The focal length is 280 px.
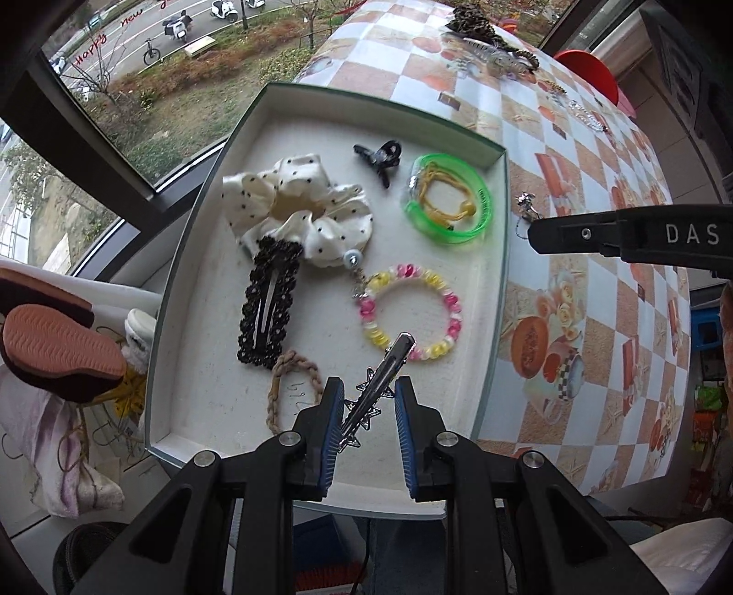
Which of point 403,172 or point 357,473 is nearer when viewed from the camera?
point 357,473

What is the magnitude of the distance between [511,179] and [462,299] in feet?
0.47

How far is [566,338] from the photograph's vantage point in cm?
22.2

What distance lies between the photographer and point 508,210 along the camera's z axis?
0.18 meters

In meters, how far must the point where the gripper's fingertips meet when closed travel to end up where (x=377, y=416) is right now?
0.07

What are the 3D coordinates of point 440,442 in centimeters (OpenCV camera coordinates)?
(2.0, 3.7, 7.4)

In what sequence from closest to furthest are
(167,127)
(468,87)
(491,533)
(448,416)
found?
(491,533), (448,416), (468,87), (167,127)

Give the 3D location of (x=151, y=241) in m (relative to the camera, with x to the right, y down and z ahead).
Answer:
(-0.584, -0.190, 0.573)

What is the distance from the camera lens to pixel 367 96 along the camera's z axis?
0.18m

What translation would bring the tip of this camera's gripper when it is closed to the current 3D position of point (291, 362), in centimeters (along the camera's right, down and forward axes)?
(-5.1, -0.3, 4.6)

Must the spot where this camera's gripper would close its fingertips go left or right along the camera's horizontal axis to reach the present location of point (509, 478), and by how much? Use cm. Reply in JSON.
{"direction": "right", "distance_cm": 3.9}

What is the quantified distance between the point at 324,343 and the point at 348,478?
0.10 metres

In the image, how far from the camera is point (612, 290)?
0.24 meters

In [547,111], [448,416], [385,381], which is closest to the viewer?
[385,381]

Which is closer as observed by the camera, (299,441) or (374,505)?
(299,441)

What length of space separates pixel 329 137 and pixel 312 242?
0.369ft

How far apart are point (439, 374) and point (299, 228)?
13.8cm

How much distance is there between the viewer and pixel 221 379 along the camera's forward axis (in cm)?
17.1

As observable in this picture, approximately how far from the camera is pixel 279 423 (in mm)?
174

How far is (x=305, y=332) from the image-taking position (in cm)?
18.2

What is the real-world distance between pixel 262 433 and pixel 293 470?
4.86 inches

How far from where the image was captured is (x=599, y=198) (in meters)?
0.26

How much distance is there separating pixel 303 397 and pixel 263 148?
198 mm

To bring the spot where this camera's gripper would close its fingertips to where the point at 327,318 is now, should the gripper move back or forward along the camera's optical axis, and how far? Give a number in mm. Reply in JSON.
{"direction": "forward", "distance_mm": 55}

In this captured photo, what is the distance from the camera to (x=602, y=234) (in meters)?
0.09

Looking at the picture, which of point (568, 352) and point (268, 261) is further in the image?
point (568, 352)

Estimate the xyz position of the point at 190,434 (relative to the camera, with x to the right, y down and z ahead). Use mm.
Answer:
(-131, 89, 163)
